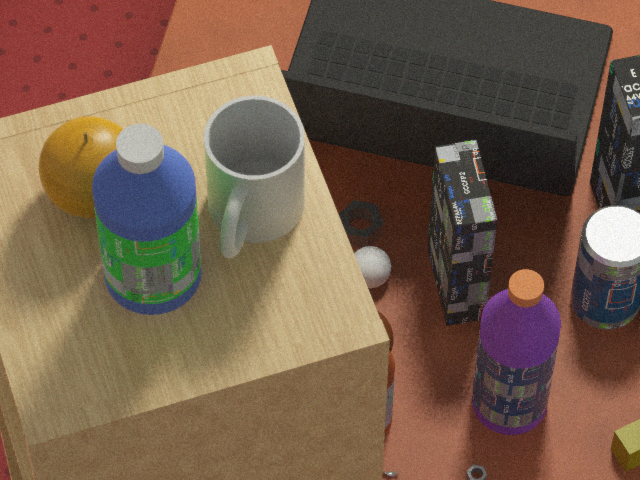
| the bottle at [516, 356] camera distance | 2.20 m |
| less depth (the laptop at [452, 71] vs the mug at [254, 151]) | The mug |
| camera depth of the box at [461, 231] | 2.24 m |
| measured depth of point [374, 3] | 2.56 m |
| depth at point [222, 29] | 2.56 m |
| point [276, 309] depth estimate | 1.74 m |
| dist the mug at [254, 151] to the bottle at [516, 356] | 0.49 m |
